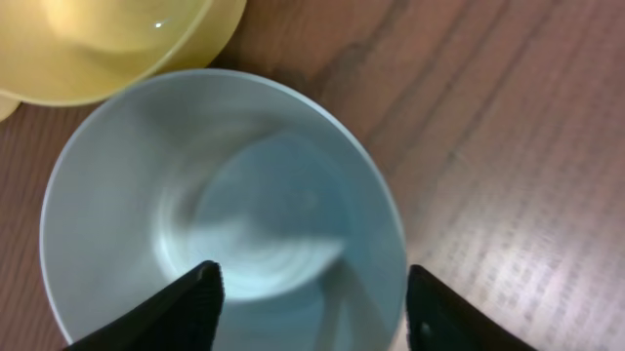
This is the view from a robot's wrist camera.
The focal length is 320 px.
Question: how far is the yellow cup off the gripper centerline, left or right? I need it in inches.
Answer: 4.1 left

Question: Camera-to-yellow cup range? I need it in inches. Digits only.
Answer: 5.6

